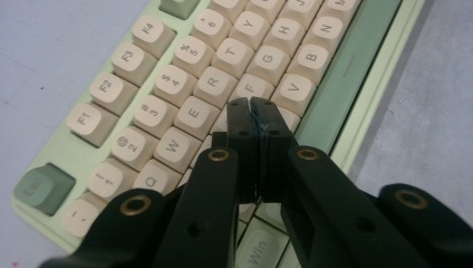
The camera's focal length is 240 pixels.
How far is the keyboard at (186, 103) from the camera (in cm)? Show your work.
Actual size ~ 19.6 cm
Edge pixels: (46, 144), (405, 40)
Apparent size = sqrt((405 - 46)**2 + (144 - 40)**2) = 374 px
Distance = focal length * actual size / apparent size = 240 * 19.6 / 374 = 12.6 cm
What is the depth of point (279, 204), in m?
0.101
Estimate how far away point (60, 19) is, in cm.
19.4
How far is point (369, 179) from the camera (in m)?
0.127
